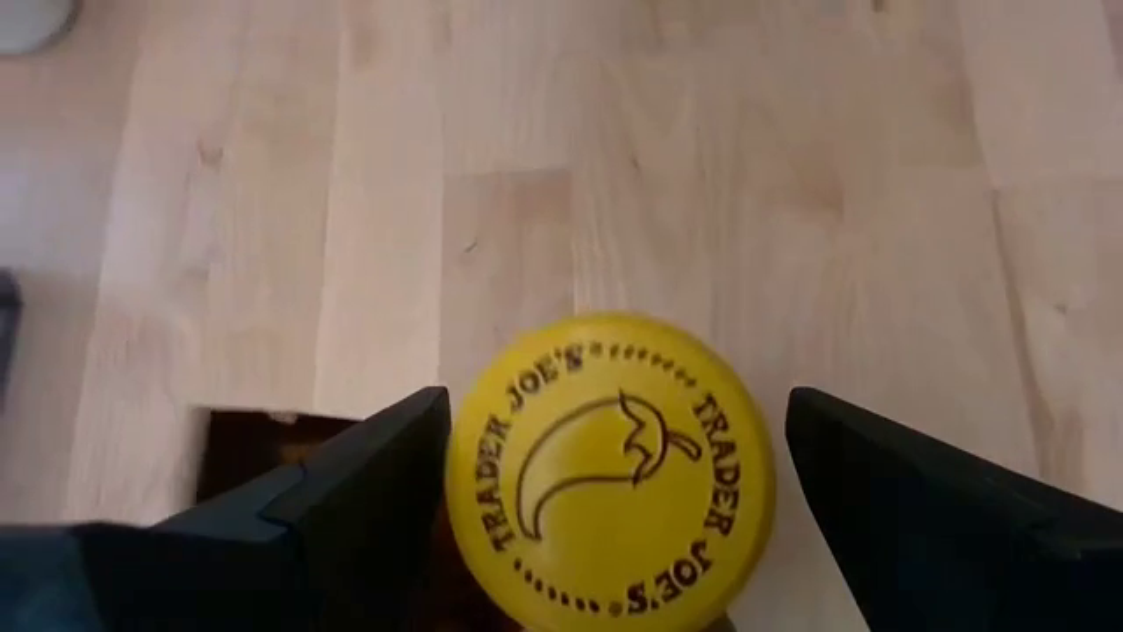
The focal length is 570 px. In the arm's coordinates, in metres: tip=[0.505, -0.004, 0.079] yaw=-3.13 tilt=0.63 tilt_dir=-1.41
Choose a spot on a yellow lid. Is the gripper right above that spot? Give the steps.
Yellow lid: pixel (609, 483)
Spot straight below the gripper: (618, 420)
Error right in the image ≈ -0.001 m
Error up in the image ≈ -0.012 m
Image right, in the arm's axes = (cos(yaw), sin(yaw)) = (cos(-3.13), sin(-3.13)) = (-1.000, -0.012)
Image up, in the arm's axes = (-sin(yaw), cos(yaw)) = (0.012, -1.000)
Move = error right · image right + error up · image up = -0.001 · (-1.000, -0.012) + (-0.012) · (0.012, -1.000) = (0.001, 0.012) m
New position = tip + move = (0.505, -0.004) + (0.001, 0.012) = (0.506, 0.008) m
Length of the move = √(0.001² + 0.012²) = 0.012 m
Lined up (within 0.02 m)? 0.012 < 0.02, so yes
